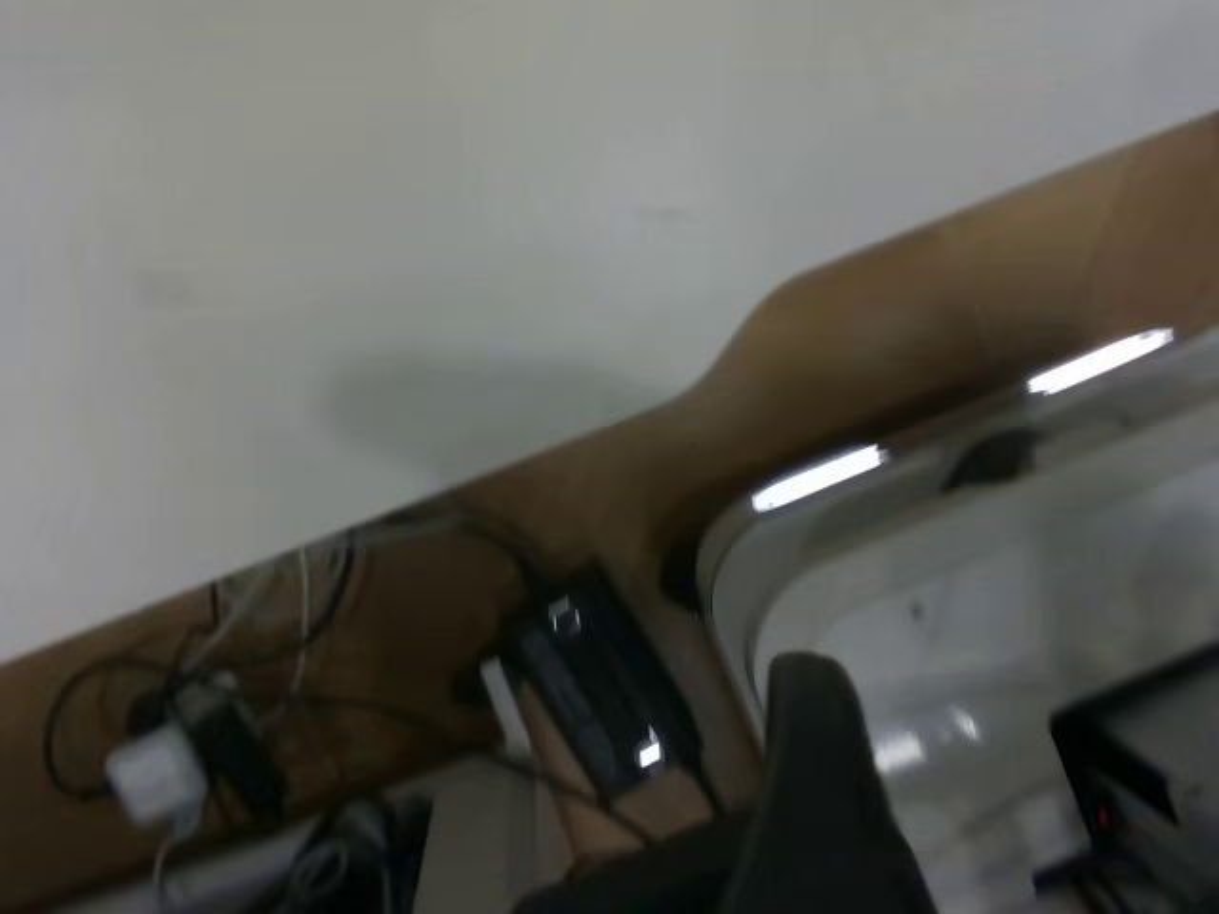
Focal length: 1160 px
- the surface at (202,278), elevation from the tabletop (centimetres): 0.0
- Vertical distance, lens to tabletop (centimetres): 42.0
